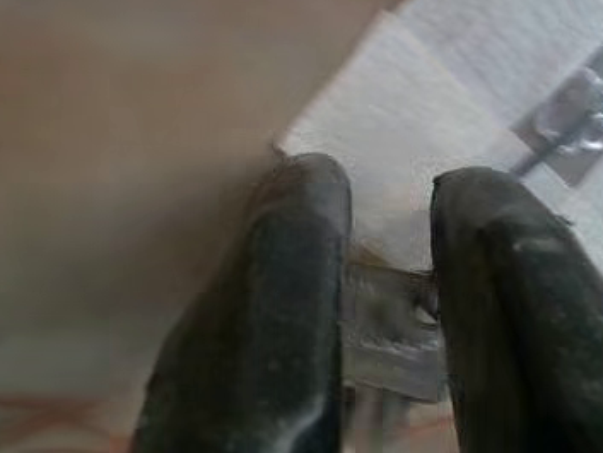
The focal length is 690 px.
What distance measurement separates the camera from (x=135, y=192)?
10.0cm

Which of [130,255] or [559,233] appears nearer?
[559,233]

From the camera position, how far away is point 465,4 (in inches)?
3.96

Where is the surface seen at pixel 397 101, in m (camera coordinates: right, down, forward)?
(0.015, -0.020, 0.107)

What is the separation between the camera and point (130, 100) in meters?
0.09

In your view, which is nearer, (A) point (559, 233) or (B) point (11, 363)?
(A) point (559, 233)

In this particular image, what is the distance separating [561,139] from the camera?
0.408 feet

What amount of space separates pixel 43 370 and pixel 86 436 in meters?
0.02

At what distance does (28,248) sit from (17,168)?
13 millimetres

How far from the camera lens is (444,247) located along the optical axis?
0.312 ft

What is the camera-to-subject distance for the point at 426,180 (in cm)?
11.9

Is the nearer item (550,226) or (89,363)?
(550,226)

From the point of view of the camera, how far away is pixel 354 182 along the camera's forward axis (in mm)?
114

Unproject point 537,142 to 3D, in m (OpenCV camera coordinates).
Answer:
(0.043, -0.015, 0.123)

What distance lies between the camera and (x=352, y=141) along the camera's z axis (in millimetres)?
108

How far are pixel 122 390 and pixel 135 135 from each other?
0.05 metres

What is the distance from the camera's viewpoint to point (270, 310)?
6.6 cm

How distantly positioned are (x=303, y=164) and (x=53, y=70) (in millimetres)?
40

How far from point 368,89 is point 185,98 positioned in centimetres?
2.8

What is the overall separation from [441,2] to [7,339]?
8.3 cm

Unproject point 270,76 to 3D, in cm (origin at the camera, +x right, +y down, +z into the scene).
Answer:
(-0.4, -2.2, 9.6)
